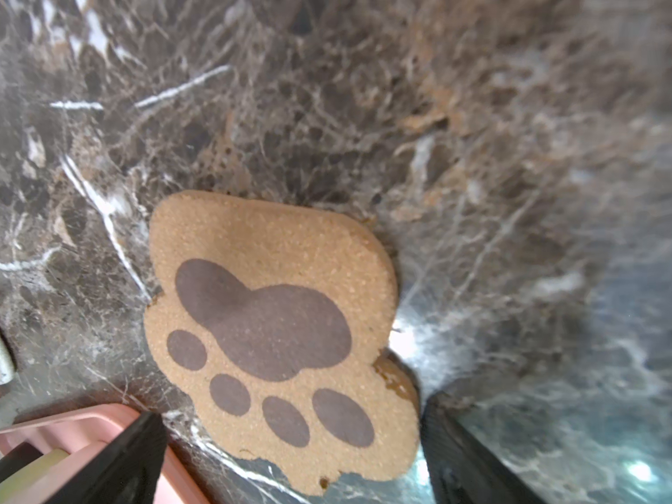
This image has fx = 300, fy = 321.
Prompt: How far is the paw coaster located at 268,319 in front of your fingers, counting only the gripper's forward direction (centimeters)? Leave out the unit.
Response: 1.9

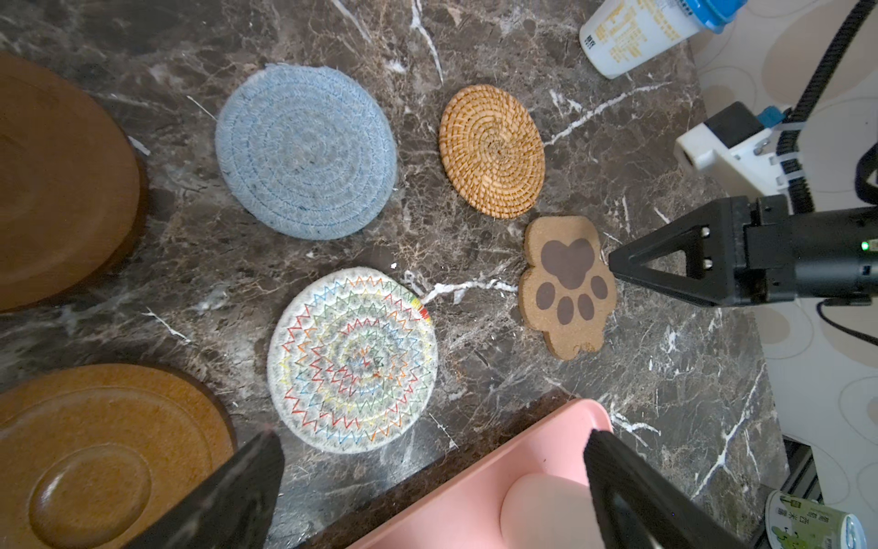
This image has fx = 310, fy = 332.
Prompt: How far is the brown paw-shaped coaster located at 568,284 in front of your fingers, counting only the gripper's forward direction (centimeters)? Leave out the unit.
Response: 18.4

